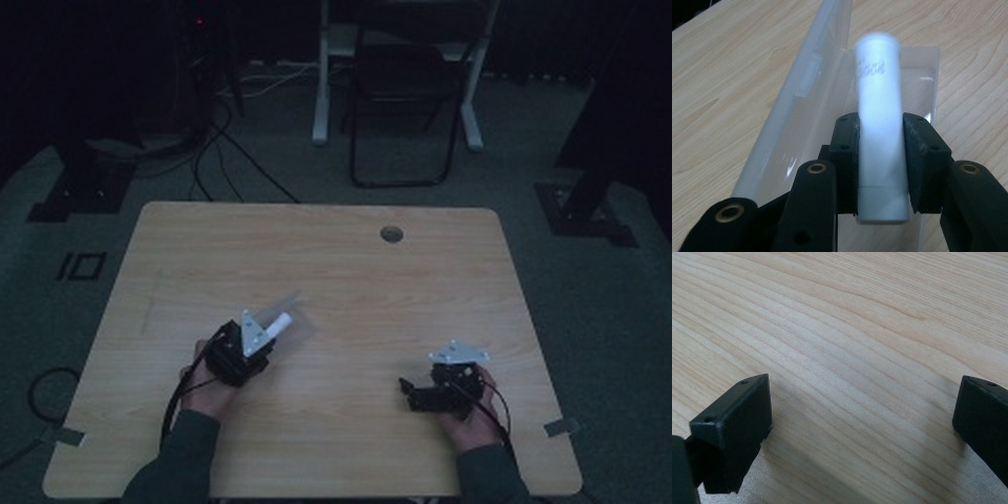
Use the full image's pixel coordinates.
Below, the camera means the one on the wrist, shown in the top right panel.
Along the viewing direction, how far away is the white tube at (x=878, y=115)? 99 millimeters.
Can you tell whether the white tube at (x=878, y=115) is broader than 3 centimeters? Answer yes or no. No.
